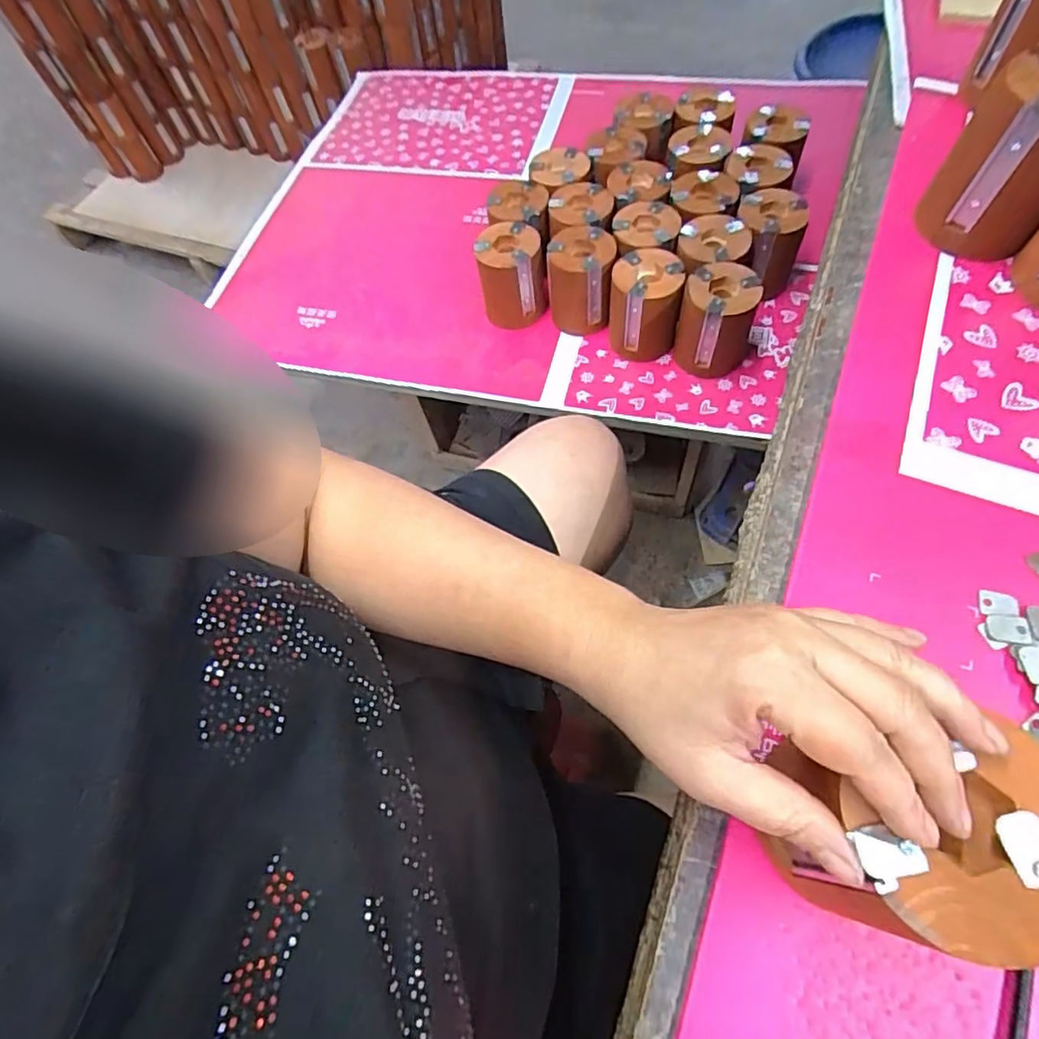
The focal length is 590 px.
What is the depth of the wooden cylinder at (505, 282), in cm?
73.3
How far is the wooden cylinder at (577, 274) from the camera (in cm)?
72.1
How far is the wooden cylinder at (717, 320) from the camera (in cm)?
66.8
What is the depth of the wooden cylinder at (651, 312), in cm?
69.3
